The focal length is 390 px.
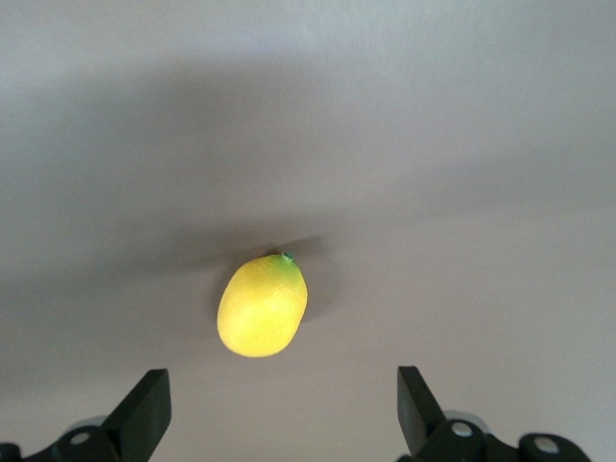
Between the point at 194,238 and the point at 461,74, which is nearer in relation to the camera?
the point at 461,74

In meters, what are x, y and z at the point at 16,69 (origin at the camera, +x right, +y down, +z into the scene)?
(-0.190, -0.106, 0.251)

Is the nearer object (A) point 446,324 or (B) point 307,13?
(B) point 307,13

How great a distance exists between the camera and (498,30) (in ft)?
0.818

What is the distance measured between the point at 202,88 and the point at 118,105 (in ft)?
0.196

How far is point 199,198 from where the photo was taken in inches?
11.53

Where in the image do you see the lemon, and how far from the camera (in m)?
(263,306), 0.269 m

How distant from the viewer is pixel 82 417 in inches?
15.22

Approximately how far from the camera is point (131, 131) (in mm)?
270

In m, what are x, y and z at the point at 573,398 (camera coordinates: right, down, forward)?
(0.278, 0.176, 0.397)

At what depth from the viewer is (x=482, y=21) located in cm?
24.7

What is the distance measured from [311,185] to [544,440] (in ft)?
0.726

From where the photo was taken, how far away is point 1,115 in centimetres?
26.4

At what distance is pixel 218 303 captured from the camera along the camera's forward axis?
334 mm

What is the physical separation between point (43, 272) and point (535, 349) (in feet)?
1.470

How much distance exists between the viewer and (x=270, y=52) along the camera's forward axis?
0.252 m

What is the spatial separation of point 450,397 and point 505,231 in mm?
189

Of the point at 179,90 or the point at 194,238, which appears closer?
the point at 179,90
